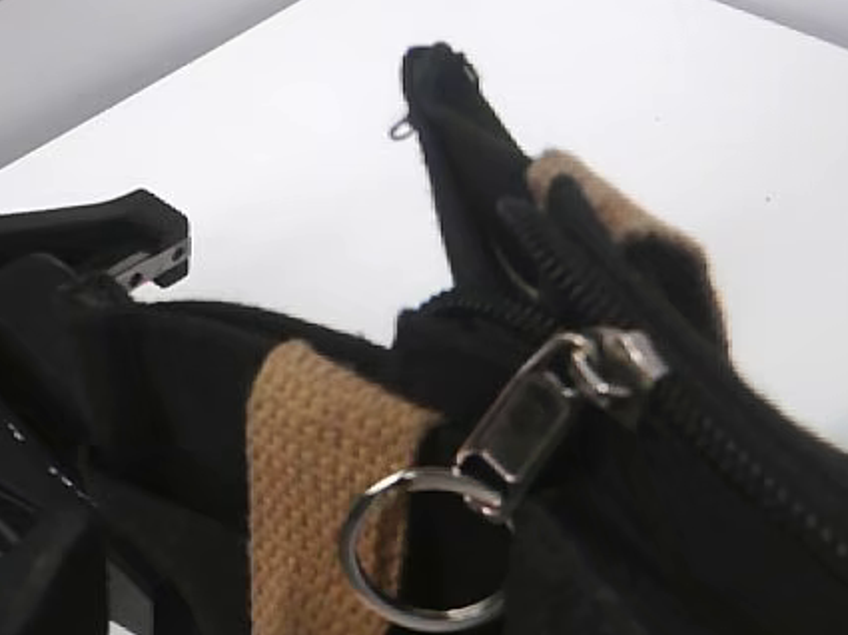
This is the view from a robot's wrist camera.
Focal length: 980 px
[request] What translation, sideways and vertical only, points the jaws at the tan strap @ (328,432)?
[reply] 0.1in right, 0.7in up
